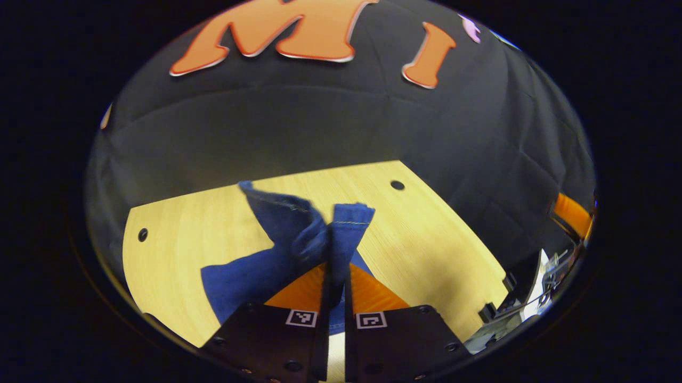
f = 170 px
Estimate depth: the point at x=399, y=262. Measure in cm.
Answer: Approx. 38.3 cm
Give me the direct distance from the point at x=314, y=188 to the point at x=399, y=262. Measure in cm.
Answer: Approx. 35.2 cm
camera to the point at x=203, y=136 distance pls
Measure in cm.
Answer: Approx. 28.1 cm
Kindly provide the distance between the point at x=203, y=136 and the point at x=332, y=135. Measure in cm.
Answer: Approx. 35.6 cm
